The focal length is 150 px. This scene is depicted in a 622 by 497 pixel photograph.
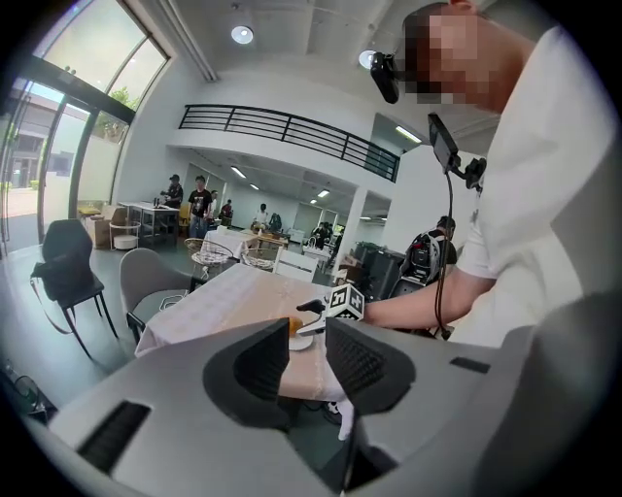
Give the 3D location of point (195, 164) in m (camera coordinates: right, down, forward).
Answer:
(-3.958, -2.898, 3.878)

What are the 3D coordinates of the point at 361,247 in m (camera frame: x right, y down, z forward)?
(1.107, -0.026, 3.122)

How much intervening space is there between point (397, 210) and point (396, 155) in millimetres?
1709

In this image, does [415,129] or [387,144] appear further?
[387,144]

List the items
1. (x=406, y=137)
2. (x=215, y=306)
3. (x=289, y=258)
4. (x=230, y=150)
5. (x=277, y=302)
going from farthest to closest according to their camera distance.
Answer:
(x=406, y=137), (x=230, y=150), (x=289, y=258), (x=277, y=302), (x=215, y=306)

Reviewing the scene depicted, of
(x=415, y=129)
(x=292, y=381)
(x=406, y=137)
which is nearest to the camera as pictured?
(x=292, y=381)

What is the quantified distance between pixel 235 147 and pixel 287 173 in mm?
1803

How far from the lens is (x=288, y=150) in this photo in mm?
2955

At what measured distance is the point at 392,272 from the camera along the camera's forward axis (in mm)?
1958

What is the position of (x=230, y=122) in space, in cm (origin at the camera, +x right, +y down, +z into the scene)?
(-198.5, -313.2, 270.7)

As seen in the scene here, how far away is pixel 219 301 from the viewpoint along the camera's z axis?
50.5cm

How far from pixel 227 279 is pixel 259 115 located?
4.054m

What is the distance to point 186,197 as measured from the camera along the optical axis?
4.028m

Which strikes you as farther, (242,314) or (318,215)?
(318,215)

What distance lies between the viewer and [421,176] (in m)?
2.534

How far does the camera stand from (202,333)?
0.335 meters

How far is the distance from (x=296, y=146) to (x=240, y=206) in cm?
399.1

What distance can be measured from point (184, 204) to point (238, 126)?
3.243 meters

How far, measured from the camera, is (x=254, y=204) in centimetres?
592.9

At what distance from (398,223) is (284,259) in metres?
2.944

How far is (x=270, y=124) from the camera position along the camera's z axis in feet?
9.289

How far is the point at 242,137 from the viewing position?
108.38 inches

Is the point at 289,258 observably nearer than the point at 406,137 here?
Yes
